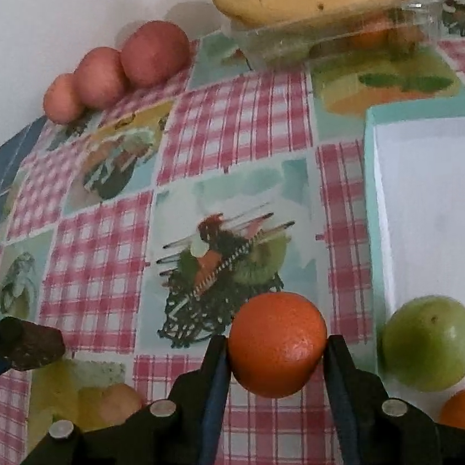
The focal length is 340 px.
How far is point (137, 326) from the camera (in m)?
0.202
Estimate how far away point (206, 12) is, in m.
0.330
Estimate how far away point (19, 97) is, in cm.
40.9
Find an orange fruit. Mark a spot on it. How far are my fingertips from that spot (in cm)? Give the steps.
Where the fingertips would meet: pixel (276, 351), depth ≈ 12.9 cm
Orange fruit: pixel (276, 341), depth ≈ 10.3 cm
Forward = object depth − fingertip depth = 10.3 − 12.9 = -2.6 cm
Right of the fingertips ≈ 0.0 cm
Down from the fingertips ≈ -1.1 cm
Distance = √(forward² + right² + down²) = √((-2.6)² + 0.0² + (-1.1)²) = 2.8 cm
